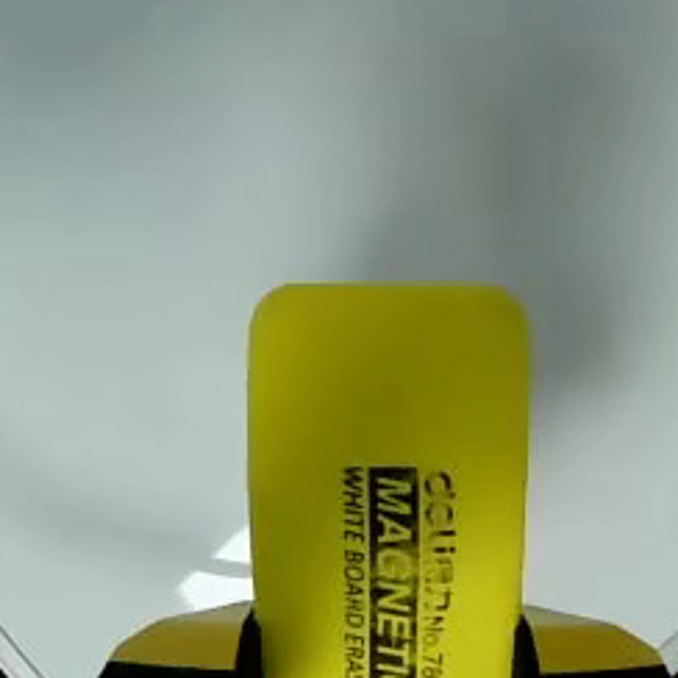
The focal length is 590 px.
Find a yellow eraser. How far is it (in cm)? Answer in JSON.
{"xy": [387, 390], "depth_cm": 9.2}
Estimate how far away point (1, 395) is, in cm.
19.0
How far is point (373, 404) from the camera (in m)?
0.091
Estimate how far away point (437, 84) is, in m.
0.195
